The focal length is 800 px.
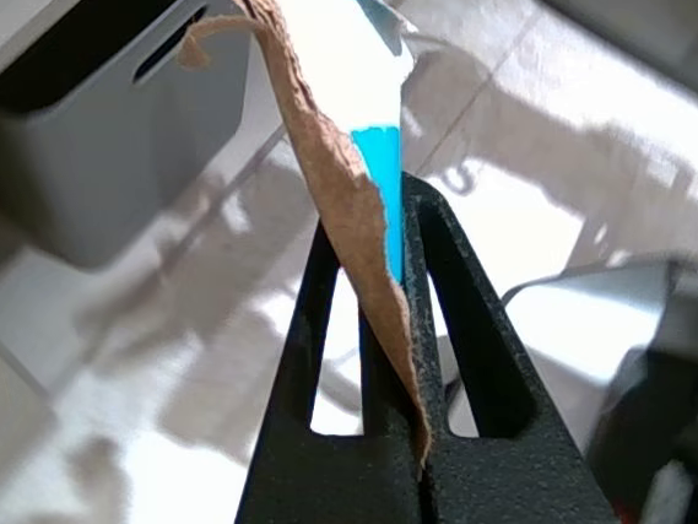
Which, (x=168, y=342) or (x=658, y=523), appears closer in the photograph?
(x=658, y=523)

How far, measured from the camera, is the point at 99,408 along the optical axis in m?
0.762

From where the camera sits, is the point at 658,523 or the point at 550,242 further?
the point at 550,242

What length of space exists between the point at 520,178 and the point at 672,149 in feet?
0.675

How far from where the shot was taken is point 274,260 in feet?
2.786

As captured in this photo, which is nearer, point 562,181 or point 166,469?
point 166,469

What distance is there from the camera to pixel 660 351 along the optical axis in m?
0.579

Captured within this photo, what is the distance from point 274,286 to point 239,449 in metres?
0.170

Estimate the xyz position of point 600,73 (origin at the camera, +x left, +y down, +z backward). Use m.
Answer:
(-0.314, -0.239, -1.015)

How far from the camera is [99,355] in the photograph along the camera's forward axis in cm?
77.3

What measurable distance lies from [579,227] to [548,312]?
37.1 cm

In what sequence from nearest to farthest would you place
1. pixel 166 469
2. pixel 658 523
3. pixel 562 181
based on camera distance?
pixel 658 523 → pixel 166 469 → pixel 562 181

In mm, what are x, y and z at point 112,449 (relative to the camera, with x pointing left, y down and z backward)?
(223, 175, -748)

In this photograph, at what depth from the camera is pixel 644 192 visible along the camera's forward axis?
3.132ft

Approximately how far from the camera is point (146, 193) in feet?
2.332

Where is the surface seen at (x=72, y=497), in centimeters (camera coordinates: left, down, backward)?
(25.2, 21.3, -72.6)

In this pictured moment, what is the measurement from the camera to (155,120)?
0.628 metres

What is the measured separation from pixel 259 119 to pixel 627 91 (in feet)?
1.547

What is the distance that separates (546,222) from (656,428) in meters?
0.397

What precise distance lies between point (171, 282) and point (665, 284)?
0.466 metres

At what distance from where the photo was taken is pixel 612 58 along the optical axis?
102.0 cm

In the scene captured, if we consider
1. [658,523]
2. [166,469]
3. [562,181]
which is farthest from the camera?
[562,181]

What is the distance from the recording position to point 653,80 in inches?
40.11
